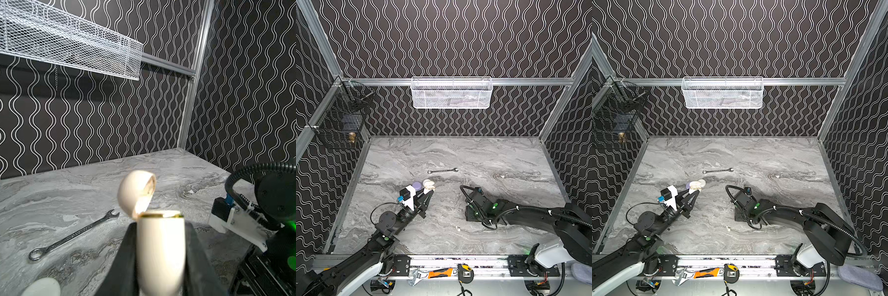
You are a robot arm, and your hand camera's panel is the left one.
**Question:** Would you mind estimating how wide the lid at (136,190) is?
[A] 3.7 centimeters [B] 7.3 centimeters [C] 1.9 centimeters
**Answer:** C

